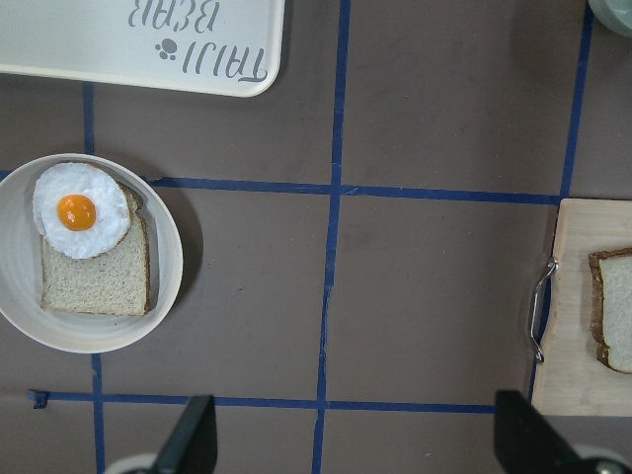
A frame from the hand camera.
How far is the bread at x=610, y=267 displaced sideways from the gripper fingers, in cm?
It's 28.4 centimeters right.
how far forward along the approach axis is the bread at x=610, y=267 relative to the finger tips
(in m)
The bread at x=610, y=267: 0.303 meters.
